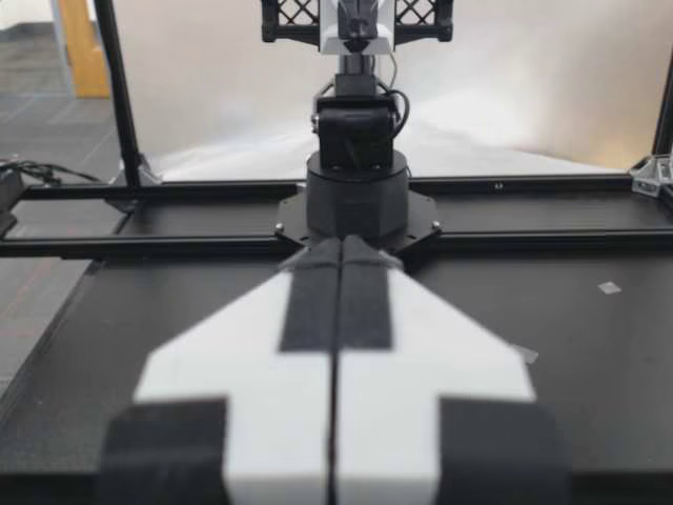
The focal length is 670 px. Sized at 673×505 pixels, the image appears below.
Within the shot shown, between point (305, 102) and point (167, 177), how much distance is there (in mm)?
276

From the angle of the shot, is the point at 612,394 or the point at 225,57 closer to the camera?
the point at 612,394

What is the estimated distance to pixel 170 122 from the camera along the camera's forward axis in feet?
3.86

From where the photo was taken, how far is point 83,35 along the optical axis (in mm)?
3716

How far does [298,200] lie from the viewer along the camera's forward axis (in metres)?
0.97

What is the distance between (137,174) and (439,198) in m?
0.49

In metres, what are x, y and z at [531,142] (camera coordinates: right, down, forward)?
(0.364, -0.220, 1.231)

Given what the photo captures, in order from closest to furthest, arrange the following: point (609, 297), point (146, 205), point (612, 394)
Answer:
point (612, 394) < point (609, 297) < point (146, 205)

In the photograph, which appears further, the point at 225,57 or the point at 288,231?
the point at 225,57

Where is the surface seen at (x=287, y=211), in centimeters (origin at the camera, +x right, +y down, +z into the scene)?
(-6.4, -7.0, 94.0)

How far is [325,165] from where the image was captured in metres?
0.81

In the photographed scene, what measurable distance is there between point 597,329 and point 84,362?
52.3 centimetres

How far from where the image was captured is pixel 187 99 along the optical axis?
1.16m

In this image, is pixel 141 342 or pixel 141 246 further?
pixel 141 246

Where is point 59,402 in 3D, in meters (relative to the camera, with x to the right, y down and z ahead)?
(-0.247, 0.127, 0.604)

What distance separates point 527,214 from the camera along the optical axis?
972 mm

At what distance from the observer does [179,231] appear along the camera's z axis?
3.096ft

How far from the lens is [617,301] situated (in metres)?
0.75

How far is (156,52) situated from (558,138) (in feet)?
2.38

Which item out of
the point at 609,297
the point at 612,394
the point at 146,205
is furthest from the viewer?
the point at 146,205

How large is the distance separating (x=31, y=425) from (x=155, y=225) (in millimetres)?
437

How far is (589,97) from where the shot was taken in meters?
1.18

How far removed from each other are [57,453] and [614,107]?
104.7cm
